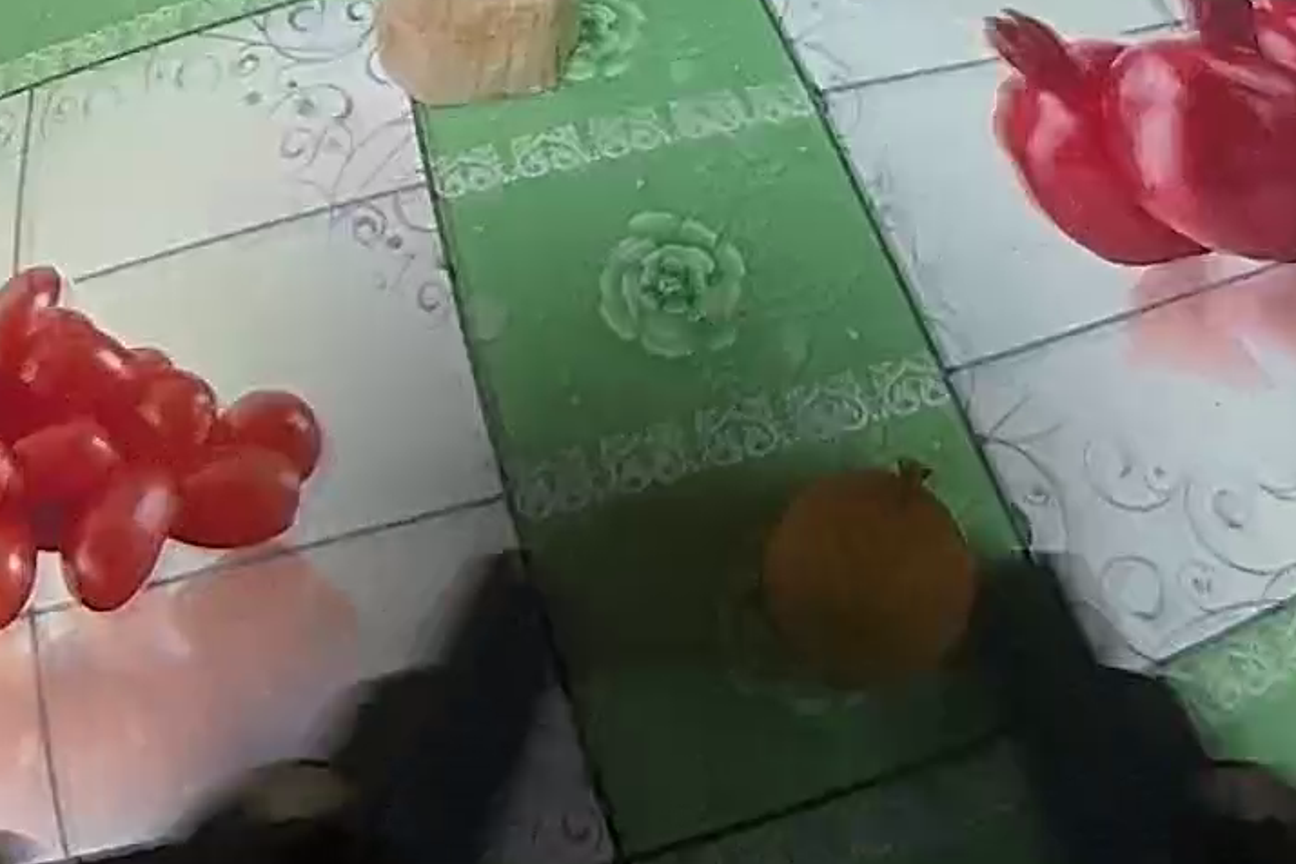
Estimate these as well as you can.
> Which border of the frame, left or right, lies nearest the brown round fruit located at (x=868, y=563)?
right
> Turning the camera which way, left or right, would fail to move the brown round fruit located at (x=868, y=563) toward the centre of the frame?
left
